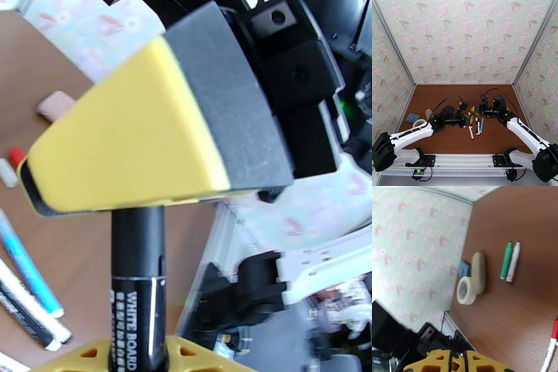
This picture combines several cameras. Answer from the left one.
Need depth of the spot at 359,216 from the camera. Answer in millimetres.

Approximately 614 millimetres.

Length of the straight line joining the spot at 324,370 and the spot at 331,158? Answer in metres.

Approximately 0.871 metres.

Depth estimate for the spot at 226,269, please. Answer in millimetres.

Approximately 542 millimetres.

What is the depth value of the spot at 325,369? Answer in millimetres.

Approximately 661 millimetres.

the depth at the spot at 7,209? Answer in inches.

Approximately 11.2 inches.

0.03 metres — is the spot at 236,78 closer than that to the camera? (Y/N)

N.

